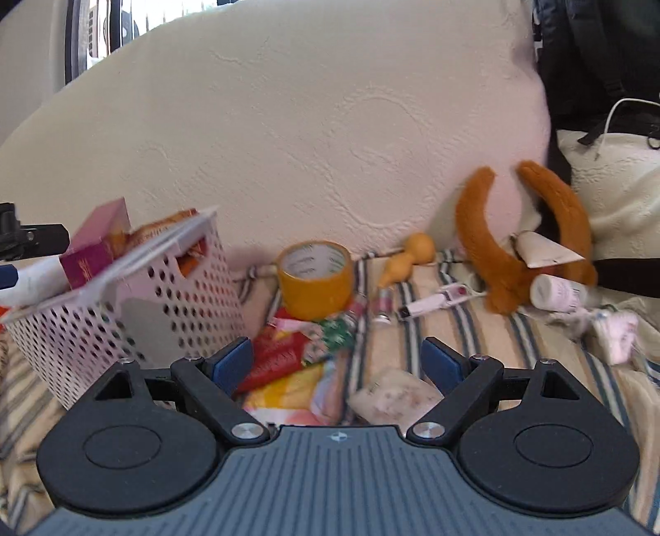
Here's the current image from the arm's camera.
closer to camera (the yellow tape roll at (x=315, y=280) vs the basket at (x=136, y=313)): The basket
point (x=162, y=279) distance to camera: 20.9 cm
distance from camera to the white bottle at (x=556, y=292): 23.1 cm
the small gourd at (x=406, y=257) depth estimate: 38.0 cm
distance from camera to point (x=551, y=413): 5.2 cm
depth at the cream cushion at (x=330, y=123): 37.0 cm
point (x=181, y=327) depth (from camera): 22.8 cm
